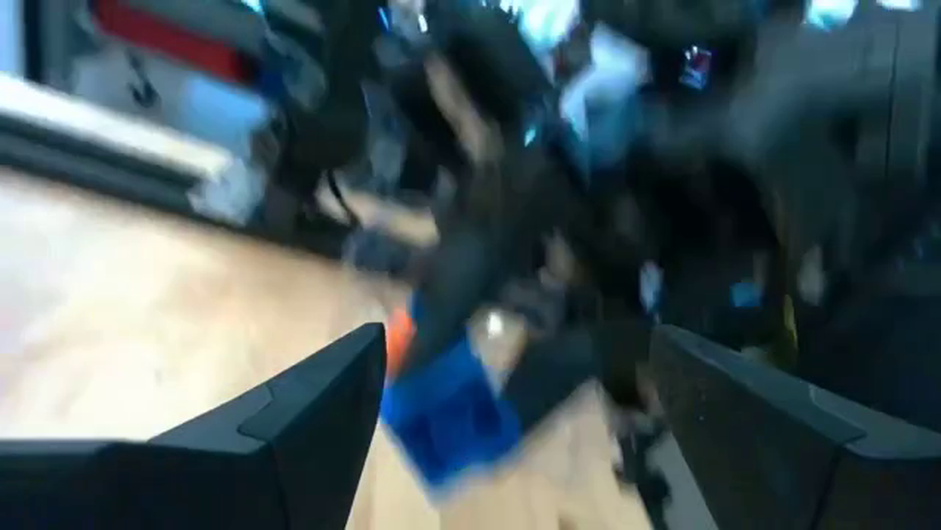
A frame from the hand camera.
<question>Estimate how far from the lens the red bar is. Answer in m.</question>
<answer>About 2.04 m</answer>
